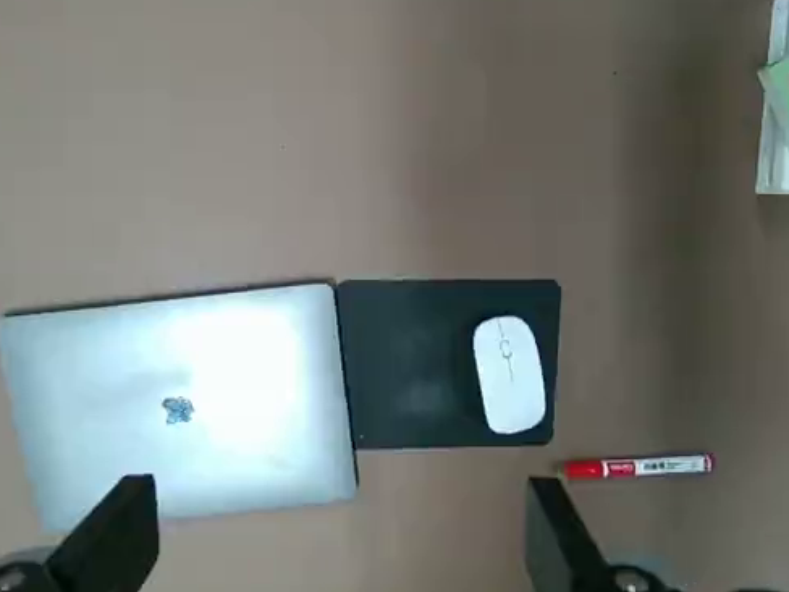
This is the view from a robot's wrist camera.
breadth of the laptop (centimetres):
20.9
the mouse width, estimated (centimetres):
5.6
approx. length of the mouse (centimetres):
11.1
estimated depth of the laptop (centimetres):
57.5
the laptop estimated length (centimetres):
30.8
